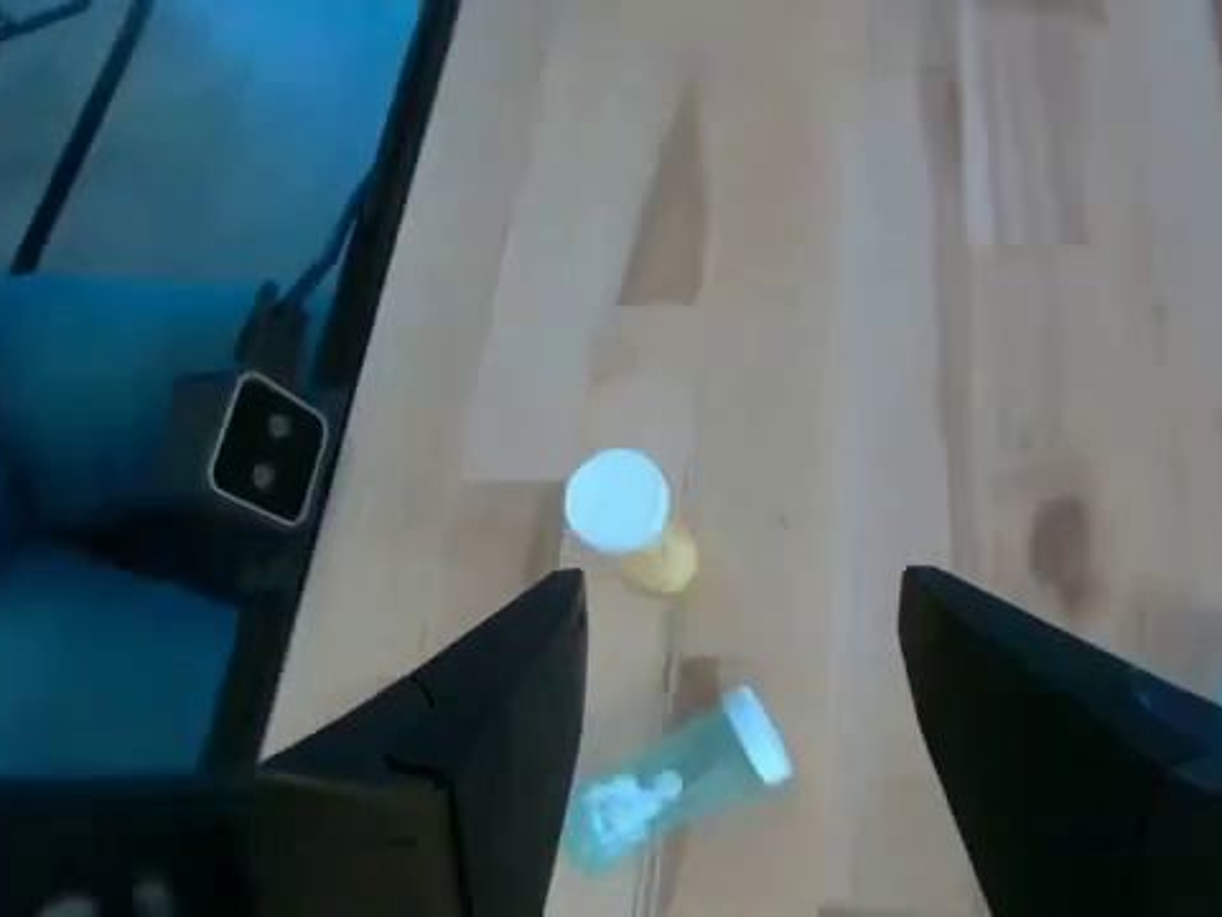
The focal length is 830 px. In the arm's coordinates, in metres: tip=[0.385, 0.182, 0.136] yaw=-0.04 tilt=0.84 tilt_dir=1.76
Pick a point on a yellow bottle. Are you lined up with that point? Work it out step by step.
Yellow bottle: at (625, 518)
Spot straight below the gripper: (837, 735)
Error right in the image ≈ -0.044 m
Error up in the image ≈ 0.045 m
Image right, in the arm's axes = (cos(yaw), sin(yaw)) = (cos(-0.04), sin(-0.04)) = (0.999, -0.040)
Image up, in the arm's axes = (-sin(yaw), cos(yaw)) = (0.040, 0.999)
Move = error right × image right + error up × image up = -0.044 × (0.999, -0.040) + 0.045 × (0.040, 0.999) = (-0.042, 0.047) m
Goal = tip + move = (0.385, 0.182) + (-0.042, 0.047) = (0.343, 0.229) m
Distance to move = √((-0.042)² + 0.047²) = 0.063 m
Lined up (within 0.02 m)? 0.063 ≥ 0.02, so no
